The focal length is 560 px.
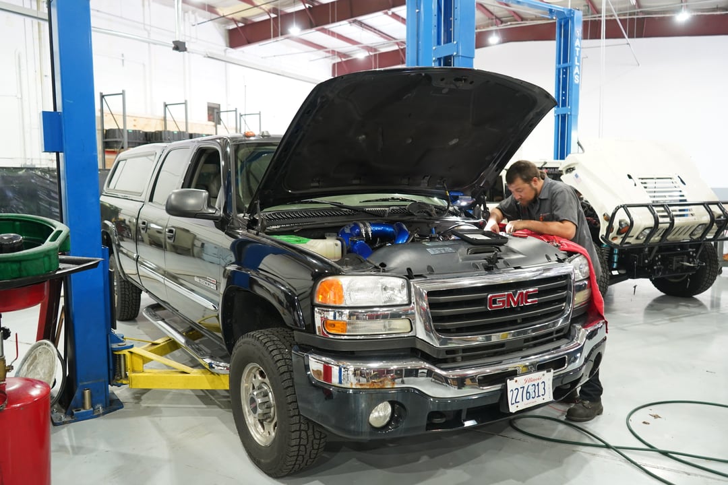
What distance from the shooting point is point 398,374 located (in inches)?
84.1

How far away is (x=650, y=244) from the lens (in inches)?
213

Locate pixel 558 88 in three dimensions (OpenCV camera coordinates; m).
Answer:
(2.89, -2.29, 8.38)

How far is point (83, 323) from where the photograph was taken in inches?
125

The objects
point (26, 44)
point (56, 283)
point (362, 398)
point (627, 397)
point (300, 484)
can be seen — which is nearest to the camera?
point (362, 398)

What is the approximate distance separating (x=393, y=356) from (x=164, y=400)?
1970 millimetres

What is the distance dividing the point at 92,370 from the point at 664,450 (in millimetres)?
3098

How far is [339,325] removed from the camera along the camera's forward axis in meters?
2.18

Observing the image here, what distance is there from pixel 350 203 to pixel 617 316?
360 cm

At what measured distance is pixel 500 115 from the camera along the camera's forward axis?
323 cm

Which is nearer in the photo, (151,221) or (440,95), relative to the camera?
(440,95)

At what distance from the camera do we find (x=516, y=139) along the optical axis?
3424 millimetres

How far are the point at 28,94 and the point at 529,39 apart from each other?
1153 centimetres

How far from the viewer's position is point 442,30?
223 inches

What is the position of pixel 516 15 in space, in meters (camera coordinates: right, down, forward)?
(3.86, -5.77, 14.29)

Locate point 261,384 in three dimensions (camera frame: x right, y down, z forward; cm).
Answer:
(-47, 65, 257)

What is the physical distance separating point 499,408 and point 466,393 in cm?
24

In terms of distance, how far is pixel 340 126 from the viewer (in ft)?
9.39

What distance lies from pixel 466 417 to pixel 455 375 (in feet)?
0.82

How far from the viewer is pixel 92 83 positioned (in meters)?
3.03

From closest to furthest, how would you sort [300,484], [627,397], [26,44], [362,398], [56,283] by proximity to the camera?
[362,398], [300,484], [56,283], [627,397], [26,44]

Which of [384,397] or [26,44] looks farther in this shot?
[26,44]
